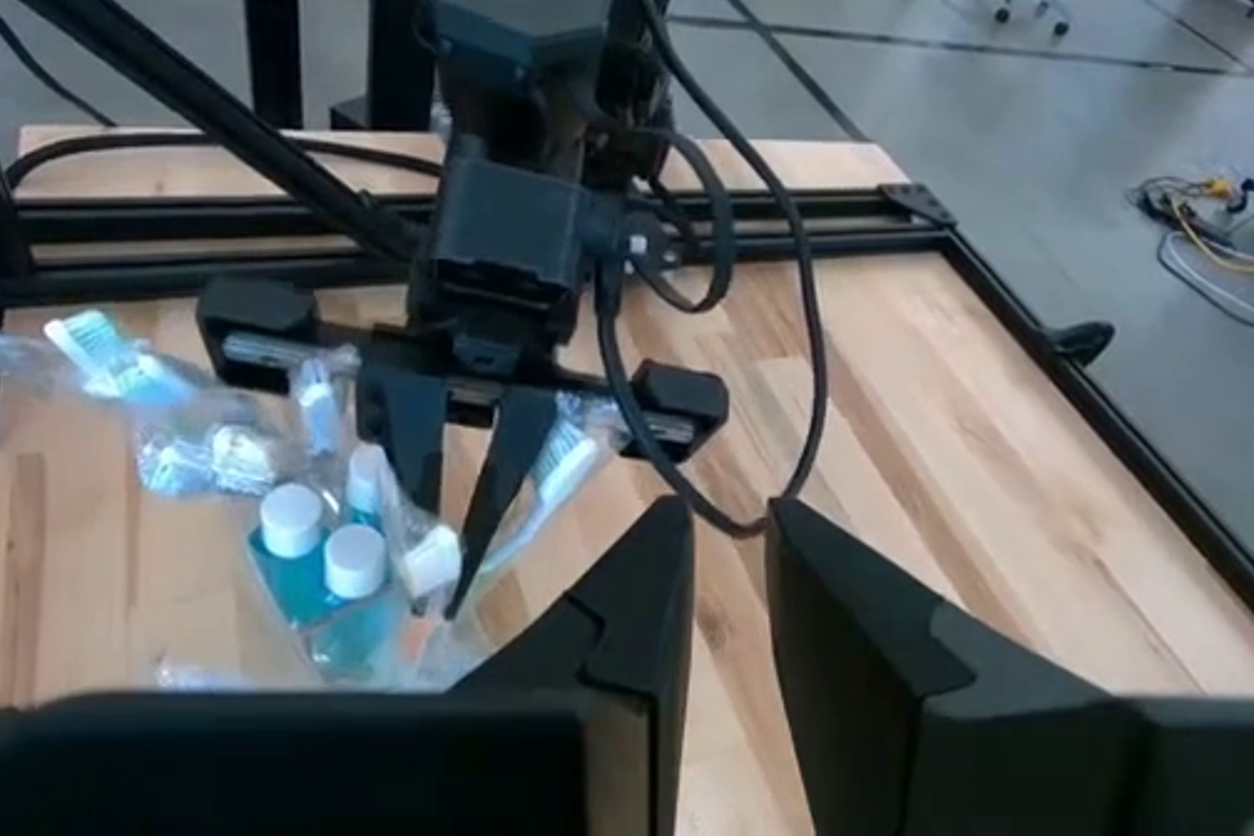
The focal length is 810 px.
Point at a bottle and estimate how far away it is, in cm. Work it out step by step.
Location: (284, 541)
Edges: (252, 554), (322, 554)
Apparent span = 322 - 252 = 70 px
True span ≈ 2.9 cm
Distance from the camera = focal length * true span / apparent span = 810 * 2.9 / 70 = 33.6 cm
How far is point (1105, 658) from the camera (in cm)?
50.1
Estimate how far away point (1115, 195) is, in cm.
325.5
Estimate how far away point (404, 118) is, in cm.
88.6
